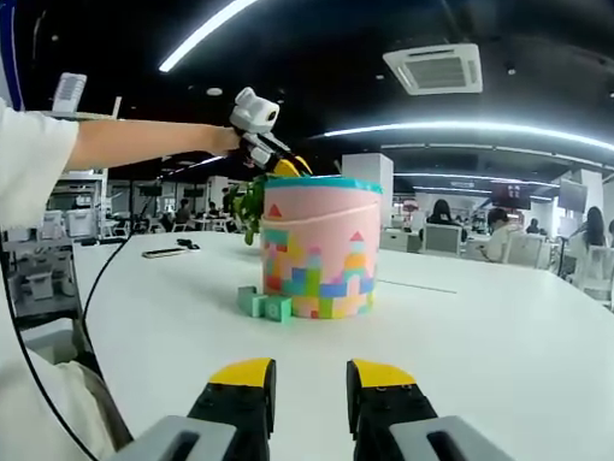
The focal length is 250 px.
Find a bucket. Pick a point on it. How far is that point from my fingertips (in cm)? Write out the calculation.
Where the fingertips would meet: at (321, 349), depth ≈ 12.8 cm
Bucket: at (320, 232), depth ≈ 34.5 cm
Forward = object depth - fingertip depth = 34.5 - 12.8 = 21.7 cm
Right of the fingertips ≈ 1.6 cm
Down from the fingertips ≈ -7.4 cm
Distance = sqrt(forward^2 + right^2 + down^2) = sqrt(21.7^2 + 1.6^2 + (-7.4)^2) = 23.0 cm
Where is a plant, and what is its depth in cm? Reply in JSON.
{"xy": [246, 205], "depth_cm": 84.5}
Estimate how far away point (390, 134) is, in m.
4.345
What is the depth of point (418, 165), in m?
5.138
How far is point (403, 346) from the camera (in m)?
0.272
